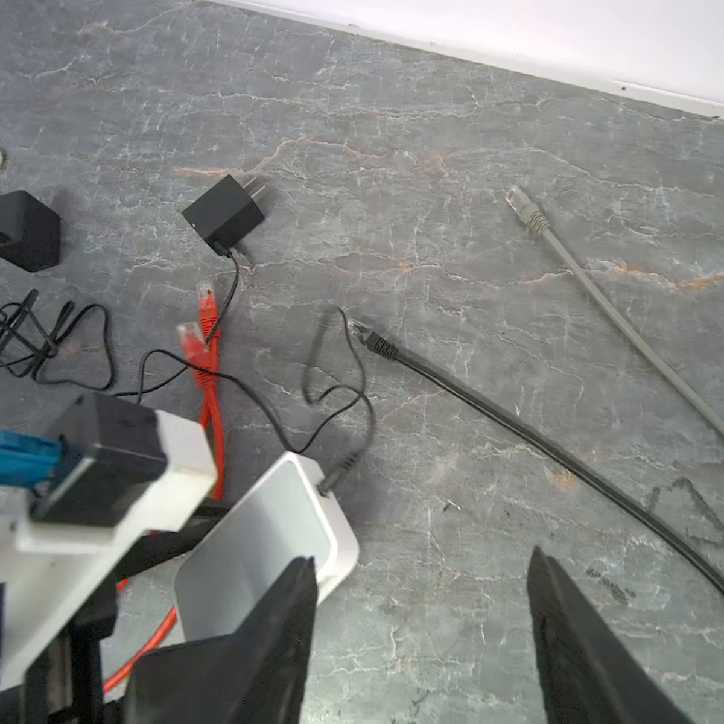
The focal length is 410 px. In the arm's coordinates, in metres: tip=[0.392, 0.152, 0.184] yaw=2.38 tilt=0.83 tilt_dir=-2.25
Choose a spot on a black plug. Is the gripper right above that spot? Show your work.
Black plug: pixel (224, 215)
Spot straight below the gripper: (442, 536)
Offset right in the image ≈ -0.164 m
Offset up in the image ≈ 0.218 m
Image right, in the arm's axes = (cos(yaw), sin(yaw)) = (cos(2.38), sin(2.38)) = (-0.724, 0.690)
Image up, in the arm's axes = (-sin(yaw), cos(yaw)) = (-0.690, -0.724)
Move = offset right × image right + offset up × image up = -0.164 × (-0.724, 0.690) + 0.218 × (-0.690, -0.724) = (-0.032, -0.271) m
New position = tip + move = (0.392, 0.152) + (-0.032, -0.271) = (0.360, -0.119) m
Distance to move = √((-0.032)² + (-0.271)²) = 0.273 m
Lined up (within 0.02 m)? 0.273 ≥ 0.02, so no
